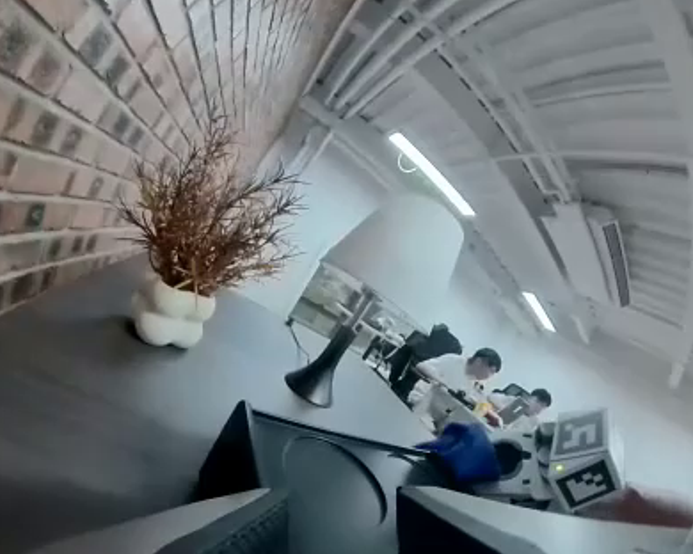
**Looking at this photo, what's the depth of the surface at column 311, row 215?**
About 137.8 inches

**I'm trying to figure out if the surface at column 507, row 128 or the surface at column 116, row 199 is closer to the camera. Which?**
The surface at column 116, row 199

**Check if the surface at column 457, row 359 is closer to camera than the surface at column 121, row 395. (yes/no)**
No

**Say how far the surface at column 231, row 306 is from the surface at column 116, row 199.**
About 14.9 inches

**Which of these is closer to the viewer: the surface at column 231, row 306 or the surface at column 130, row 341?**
The surface at column 130, row 341

